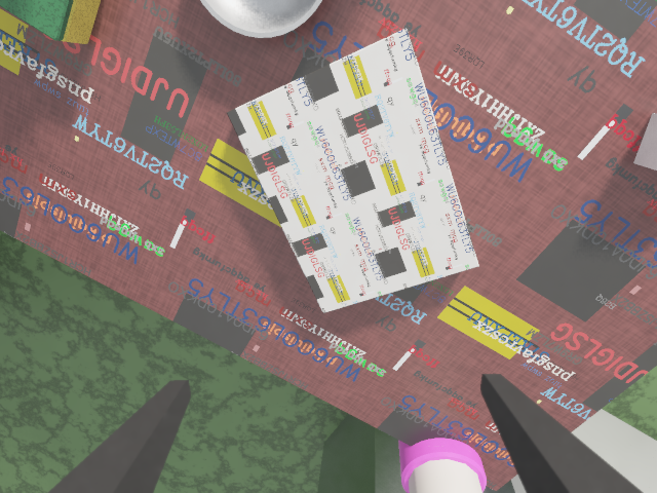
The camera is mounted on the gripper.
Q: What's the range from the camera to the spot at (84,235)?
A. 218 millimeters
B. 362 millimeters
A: B
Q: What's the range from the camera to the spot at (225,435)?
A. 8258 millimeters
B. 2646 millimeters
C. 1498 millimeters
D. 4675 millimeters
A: C
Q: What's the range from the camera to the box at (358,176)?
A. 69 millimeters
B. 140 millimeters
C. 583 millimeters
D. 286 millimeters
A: D
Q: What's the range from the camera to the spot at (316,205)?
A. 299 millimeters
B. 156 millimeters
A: A
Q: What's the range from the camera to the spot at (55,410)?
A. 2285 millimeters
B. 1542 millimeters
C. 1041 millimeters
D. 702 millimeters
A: B
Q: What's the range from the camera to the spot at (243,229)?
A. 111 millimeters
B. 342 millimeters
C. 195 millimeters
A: B
